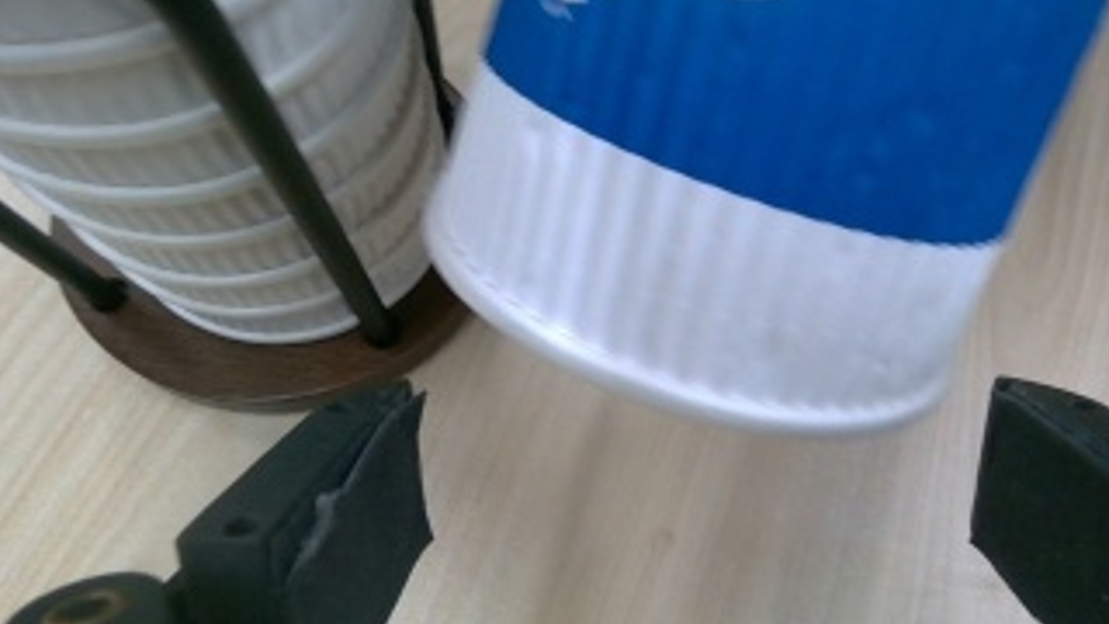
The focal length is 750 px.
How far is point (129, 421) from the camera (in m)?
0.178
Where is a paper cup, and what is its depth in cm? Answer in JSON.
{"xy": [753, 136], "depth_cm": 7.0}
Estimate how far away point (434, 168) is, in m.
0.170
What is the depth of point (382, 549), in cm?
8.2
